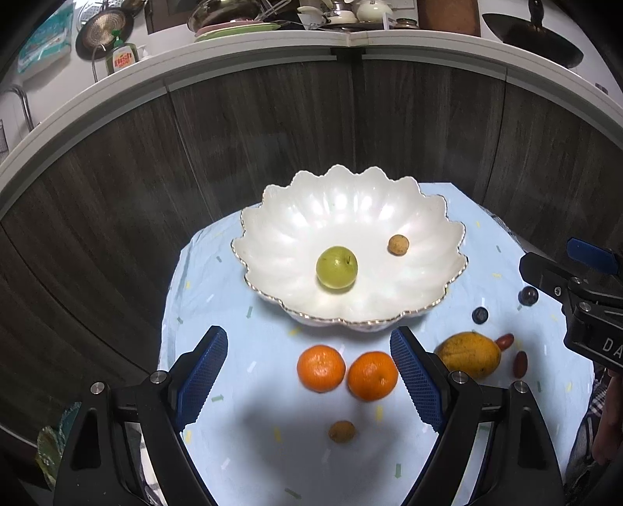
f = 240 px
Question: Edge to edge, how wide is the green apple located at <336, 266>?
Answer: Approx. 4.7 cm.

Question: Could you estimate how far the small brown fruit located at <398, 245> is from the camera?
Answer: Approx. 30.4 cm.

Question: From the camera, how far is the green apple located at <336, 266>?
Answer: Approx. 25.6 cm.

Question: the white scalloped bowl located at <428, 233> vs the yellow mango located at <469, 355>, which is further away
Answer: The white scalloped bowl.

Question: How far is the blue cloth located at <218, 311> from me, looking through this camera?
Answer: Approx. 28.2 cm.

